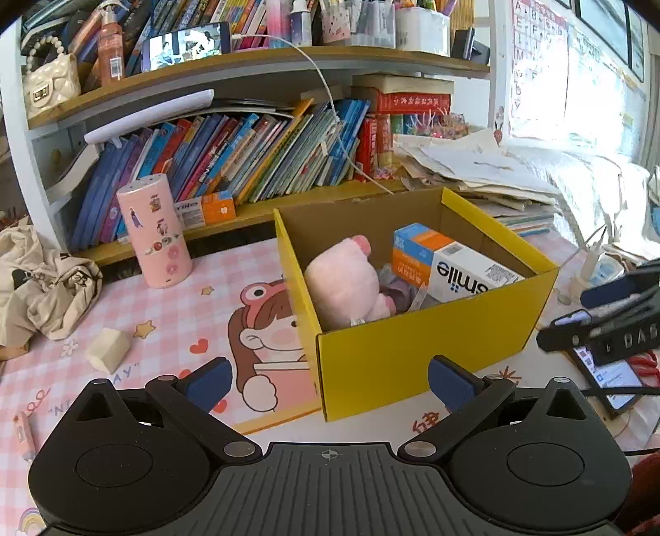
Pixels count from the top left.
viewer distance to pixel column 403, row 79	0.543m
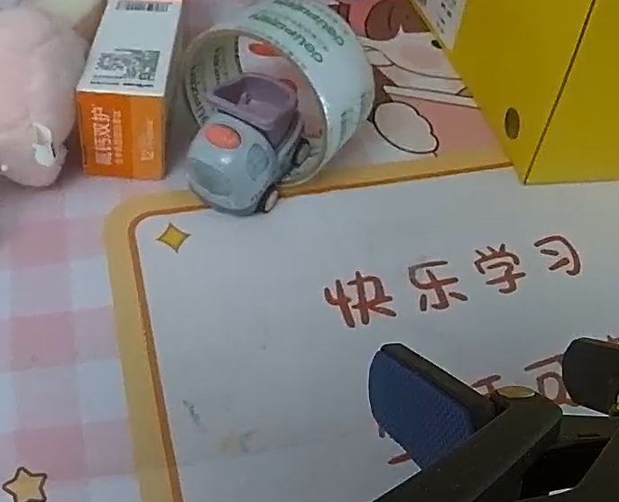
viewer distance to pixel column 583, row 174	0.365m
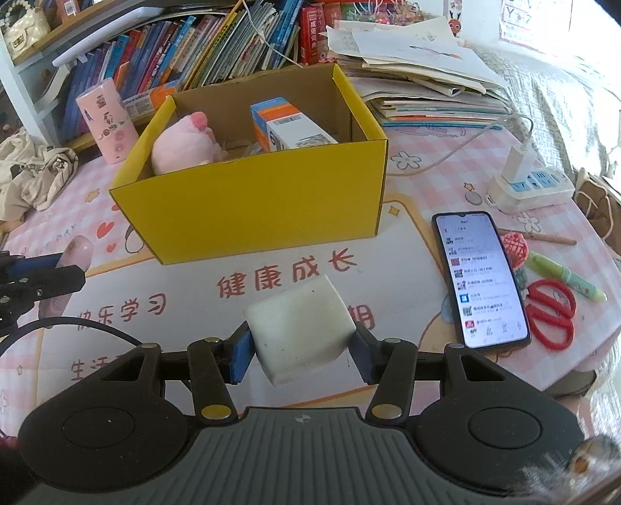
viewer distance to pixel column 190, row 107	0.357m
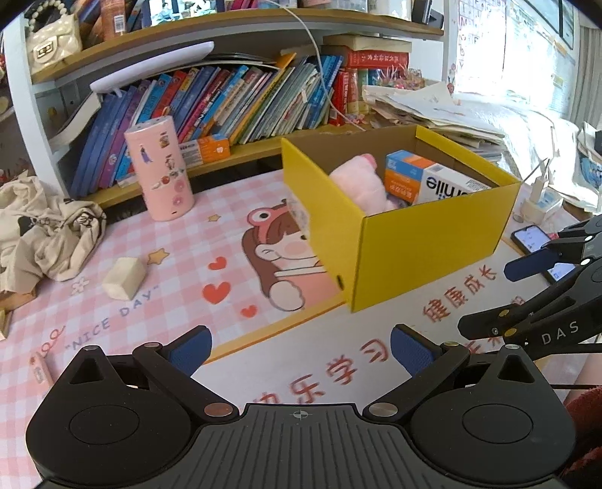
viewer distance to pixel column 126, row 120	0.425m
